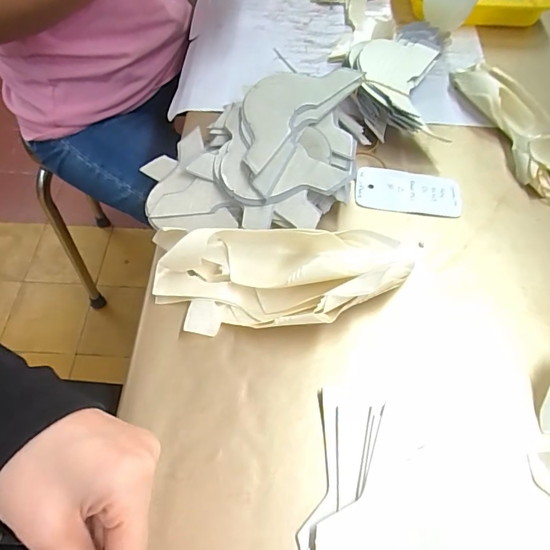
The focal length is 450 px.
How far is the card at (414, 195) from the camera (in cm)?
44.1
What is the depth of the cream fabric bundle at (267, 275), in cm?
36.5
